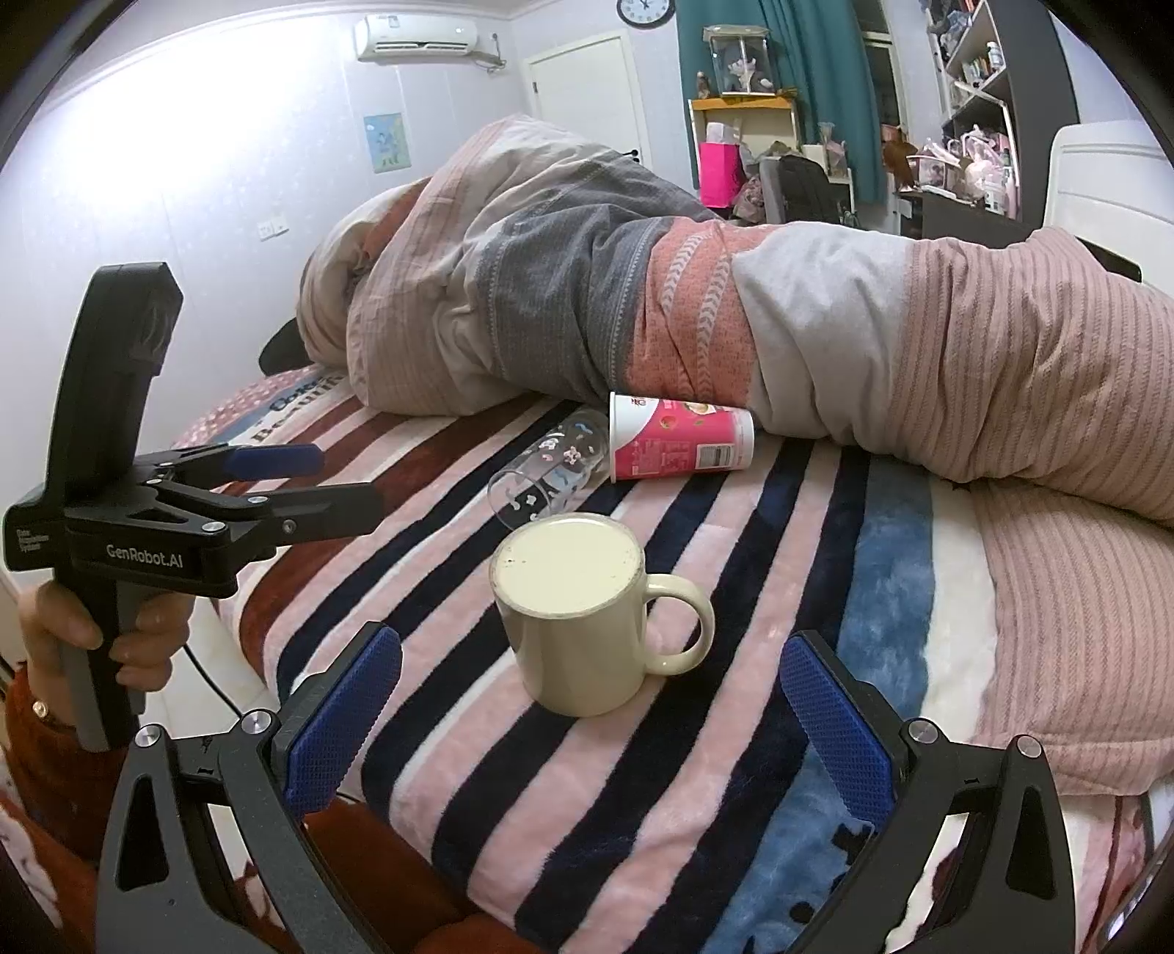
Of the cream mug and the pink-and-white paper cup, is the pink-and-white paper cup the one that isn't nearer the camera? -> yes
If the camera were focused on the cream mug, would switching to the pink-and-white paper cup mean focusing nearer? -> no
